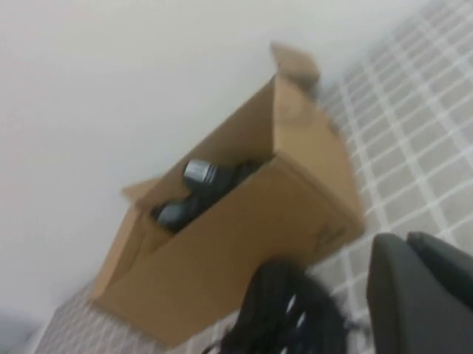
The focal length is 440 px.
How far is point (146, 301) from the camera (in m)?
0.516
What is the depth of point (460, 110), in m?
0.467
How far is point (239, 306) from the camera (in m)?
0.511
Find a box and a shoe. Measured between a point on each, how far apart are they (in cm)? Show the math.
Box: at (244, 243), depth: about 45.1 cm
Shoe: at (280, 316), depth: about 37.7 cm
Offset across the image: about 5.9 cm
Depth offset = 45.1 - 37.7 = 7.4 cm
Total distance = sqrt(offset across the image^2 + depth offset^2) = sqrt(5.9^2 + 7.4^2) = 9.5 cm
